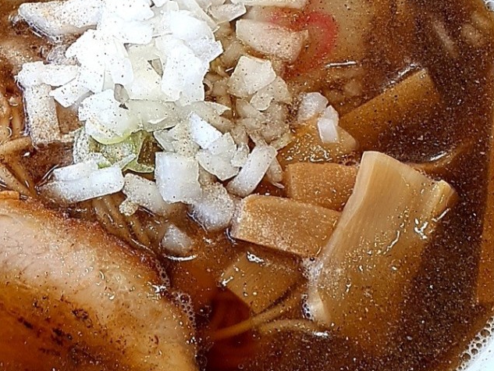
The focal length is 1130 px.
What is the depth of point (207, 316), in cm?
27.2
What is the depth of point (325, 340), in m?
0.268
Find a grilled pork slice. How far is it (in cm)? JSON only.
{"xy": [62, 341], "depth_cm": 26.7}
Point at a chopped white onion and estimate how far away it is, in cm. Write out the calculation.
Pixel: (85, 185)
Opposite edges: (43, 194), (123, 178)
Span in pixels = √((123 − 43)² + (194 − 178)²) = 82 px
Physical span ≈ 2.0 cm
Depth = focal length × physical span / span in pixels = 1130 × 2.0 / 82 = 27.6 cm
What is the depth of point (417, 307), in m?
0.271
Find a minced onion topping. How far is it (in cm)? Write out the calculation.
Pixel: (163, 90)
Opposite edges: (19, 17), (328, 140)
Span in pixels = √((328 − 19)² + (140 − 17)²) = 333 px
Physical span ≈ 8.3 cm
Depth = focal length × physical span / span in pixels = 1130 × 8.3 / 333 = 28.2 cm
